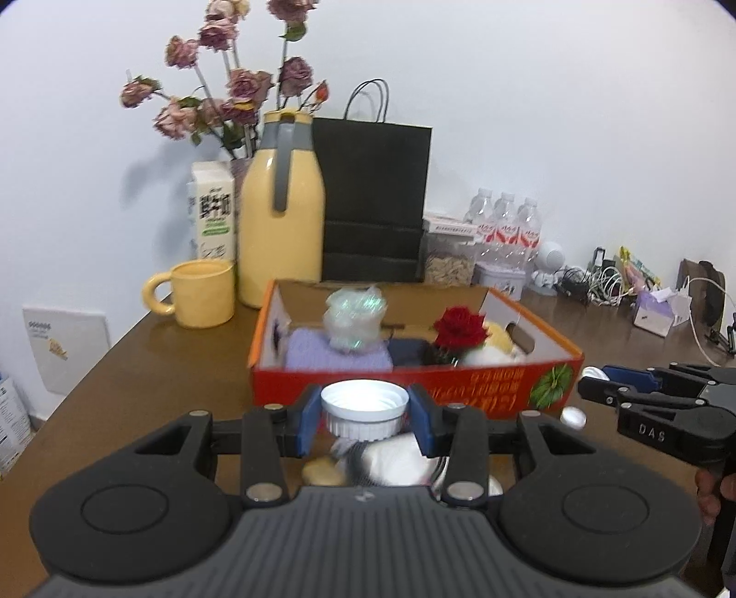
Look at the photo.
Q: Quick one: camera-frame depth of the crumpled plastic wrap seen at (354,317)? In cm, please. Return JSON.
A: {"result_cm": 31.5}
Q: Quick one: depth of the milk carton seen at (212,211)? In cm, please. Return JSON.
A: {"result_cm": 55.0}
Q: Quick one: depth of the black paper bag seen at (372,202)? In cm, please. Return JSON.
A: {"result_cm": 63.2}
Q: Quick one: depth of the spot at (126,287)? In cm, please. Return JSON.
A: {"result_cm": 75.3}
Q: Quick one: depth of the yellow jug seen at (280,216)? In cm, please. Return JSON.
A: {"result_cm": 48.0}
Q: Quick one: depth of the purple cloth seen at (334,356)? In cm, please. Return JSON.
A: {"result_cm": 32.4}
